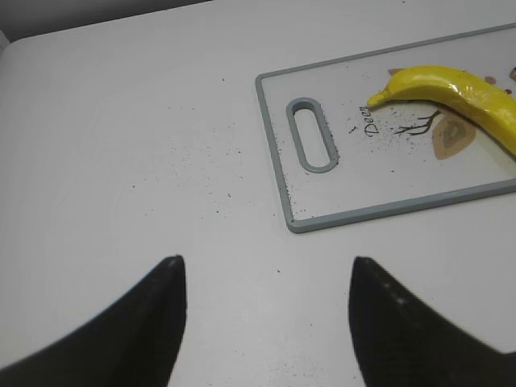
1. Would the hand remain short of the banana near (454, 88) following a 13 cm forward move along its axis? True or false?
true
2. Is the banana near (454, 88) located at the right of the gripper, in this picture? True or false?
true
